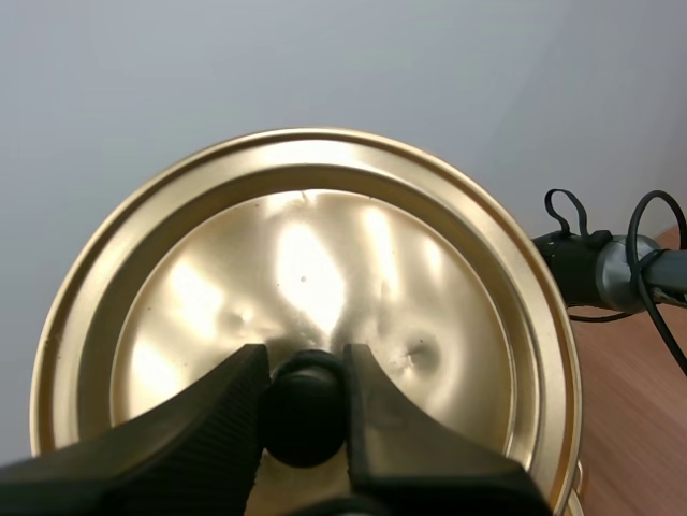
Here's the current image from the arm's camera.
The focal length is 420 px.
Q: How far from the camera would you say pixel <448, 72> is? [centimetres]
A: 42.5 centimetres
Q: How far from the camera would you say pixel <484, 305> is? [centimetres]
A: 14.8 centimetres
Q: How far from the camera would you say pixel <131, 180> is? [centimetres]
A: 35.9 centimetres
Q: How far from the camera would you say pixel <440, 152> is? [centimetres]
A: 46.5 centimetres
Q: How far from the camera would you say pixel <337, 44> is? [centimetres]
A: 37.2 centimetres
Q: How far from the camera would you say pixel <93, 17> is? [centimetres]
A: 30.1 centimetres
